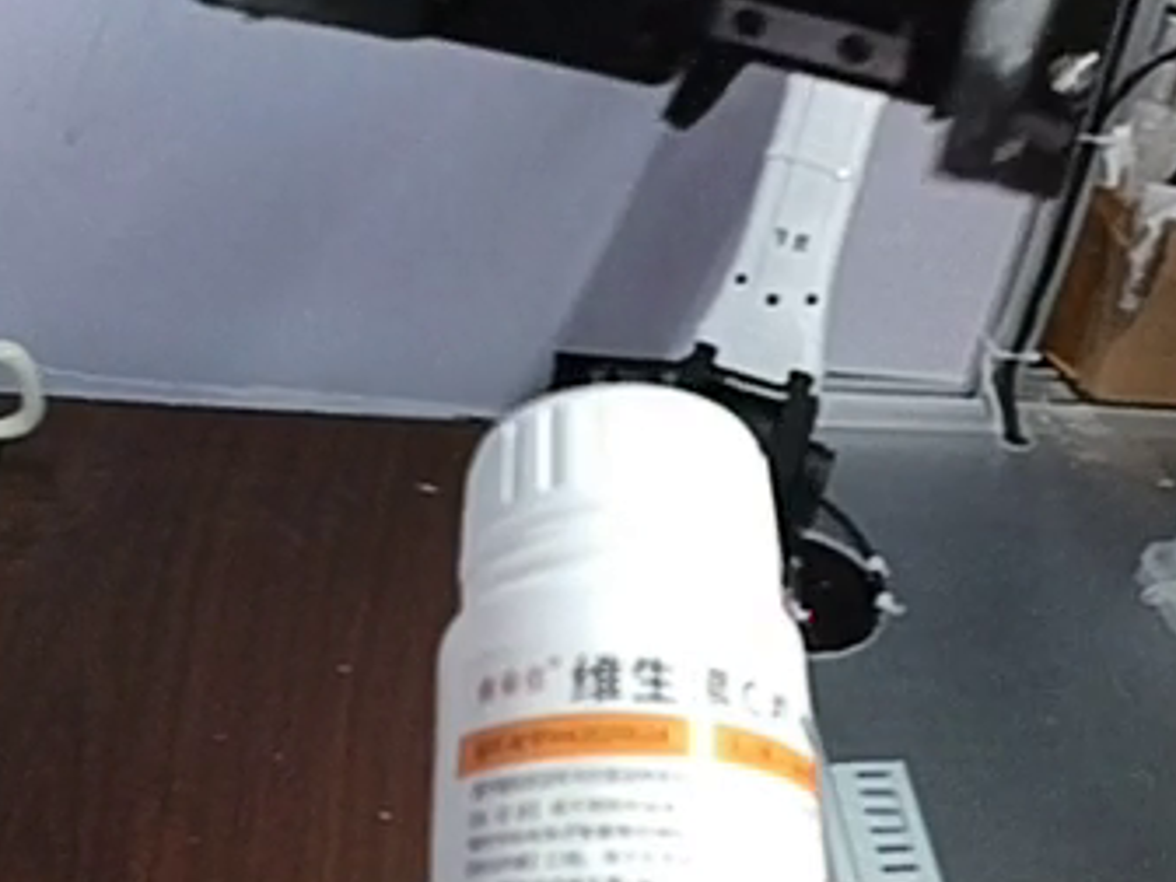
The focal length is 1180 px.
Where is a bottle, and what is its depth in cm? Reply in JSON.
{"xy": [624, 754], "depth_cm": 8.2}
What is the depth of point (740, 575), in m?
0.10
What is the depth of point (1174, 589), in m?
0.65
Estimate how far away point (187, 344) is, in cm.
76.0
